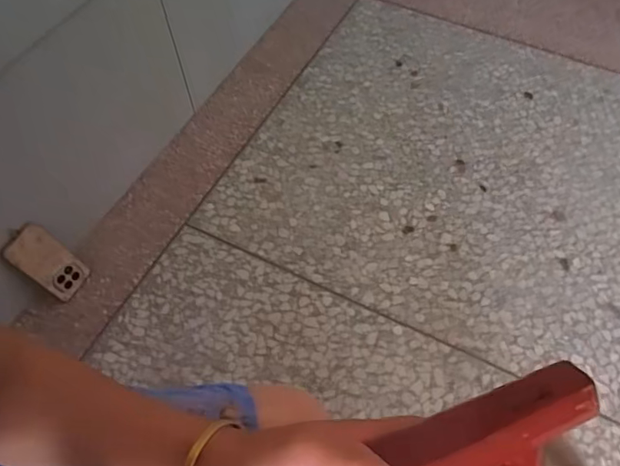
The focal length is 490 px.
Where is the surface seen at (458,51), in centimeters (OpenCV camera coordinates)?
(42.5, -51.9, 138.2)

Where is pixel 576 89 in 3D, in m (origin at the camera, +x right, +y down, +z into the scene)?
(0.715, -0.385, 1.285)

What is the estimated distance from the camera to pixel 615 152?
3.829ft

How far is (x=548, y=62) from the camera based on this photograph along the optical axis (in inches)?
53.00

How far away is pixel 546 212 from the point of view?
3.563ft

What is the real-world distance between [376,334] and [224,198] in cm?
46.7

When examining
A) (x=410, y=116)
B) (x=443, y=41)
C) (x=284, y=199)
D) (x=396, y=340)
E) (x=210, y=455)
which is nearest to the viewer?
(x=210, y=455)

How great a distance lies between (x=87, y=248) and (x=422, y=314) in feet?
2.40

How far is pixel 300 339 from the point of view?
95.1 centimetres

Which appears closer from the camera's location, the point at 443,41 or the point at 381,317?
the point at 381,317

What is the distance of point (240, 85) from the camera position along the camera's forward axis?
1.37m

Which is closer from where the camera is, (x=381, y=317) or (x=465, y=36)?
(x=381, y=317)

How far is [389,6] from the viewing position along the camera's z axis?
156.7 centimetres

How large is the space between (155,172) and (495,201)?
806 millimetres

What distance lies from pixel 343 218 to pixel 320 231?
2.36 inches

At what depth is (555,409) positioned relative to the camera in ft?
0.94

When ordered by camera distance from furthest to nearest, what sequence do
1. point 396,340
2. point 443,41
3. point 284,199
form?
point 443,41
point 284,199
point 396,340

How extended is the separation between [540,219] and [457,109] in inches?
14.42

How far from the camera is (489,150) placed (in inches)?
46.24

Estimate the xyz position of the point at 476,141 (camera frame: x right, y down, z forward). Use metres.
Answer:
(0.412, -0.227, 1.192)

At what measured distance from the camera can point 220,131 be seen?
1269mm

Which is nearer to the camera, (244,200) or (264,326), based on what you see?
(264,326)

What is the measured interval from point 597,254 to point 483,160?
32.3 cm
